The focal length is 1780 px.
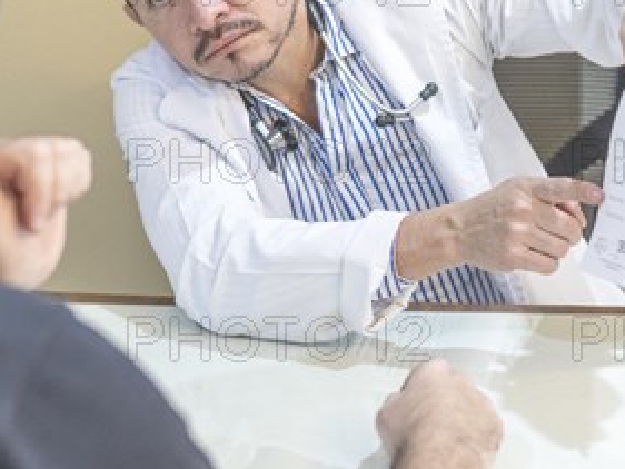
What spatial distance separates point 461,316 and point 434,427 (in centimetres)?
45

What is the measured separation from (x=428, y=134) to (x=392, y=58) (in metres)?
0.11

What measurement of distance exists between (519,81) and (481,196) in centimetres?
58

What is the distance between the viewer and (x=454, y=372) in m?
1.64

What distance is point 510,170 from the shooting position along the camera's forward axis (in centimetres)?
238

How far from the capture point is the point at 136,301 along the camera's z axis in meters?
2.10

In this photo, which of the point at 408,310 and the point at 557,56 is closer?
the point at 408,310

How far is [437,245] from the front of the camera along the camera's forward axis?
1.94m

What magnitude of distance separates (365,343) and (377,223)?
0.15 metres

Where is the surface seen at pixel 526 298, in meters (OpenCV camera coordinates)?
(0.27, 0.08, 2.27)

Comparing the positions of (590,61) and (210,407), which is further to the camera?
(590,61)

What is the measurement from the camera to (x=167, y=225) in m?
2.09

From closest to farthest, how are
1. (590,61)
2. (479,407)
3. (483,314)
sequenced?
(479,407)
(483,314)
(590,61)

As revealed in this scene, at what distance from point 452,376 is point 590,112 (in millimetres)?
935

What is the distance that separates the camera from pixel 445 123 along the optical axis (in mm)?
2266

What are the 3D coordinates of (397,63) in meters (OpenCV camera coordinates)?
(0.11, -0.22, 2.26)

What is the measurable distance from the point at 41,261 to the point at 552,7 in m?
1.00

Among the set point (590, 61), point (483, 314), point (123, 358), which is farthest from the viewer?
point (590, 61)

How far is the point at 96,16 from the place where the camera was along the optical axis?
121 inches

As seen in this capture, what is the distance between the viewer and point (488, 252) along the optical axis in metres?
1.91

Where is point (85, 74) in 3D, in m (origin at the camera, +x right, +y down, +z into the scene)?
(-0.39, -0.28, 3.09)

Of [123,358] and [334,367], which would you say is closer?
[123,358]

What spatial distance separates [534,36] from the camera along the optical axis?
2.38 meters
